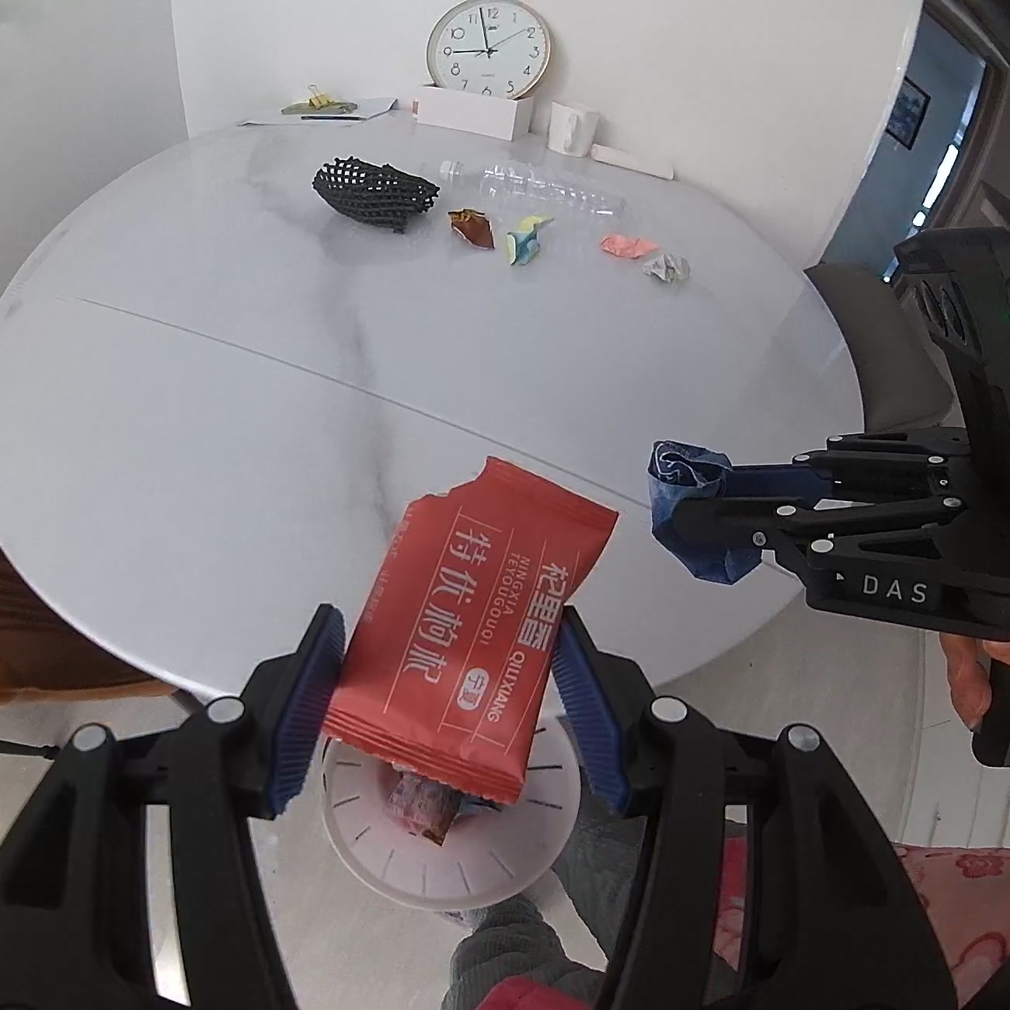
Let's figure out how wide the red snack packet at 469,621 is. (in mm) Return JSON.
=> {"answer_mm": 44}
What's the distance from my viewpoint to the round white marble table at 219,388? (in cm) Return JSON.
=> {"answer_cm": 32.6}
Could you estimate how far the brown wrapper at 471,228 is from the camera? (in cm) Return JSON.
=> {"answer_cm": 43.9}
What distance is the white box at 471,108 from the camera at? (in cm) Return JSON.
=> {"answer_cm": 64.1}
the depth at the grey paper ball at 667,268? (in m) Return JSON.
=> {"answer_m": 0.436}
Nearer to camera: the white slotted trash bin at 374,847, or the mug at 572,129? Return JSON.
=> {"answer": "white slotted trash bin"}
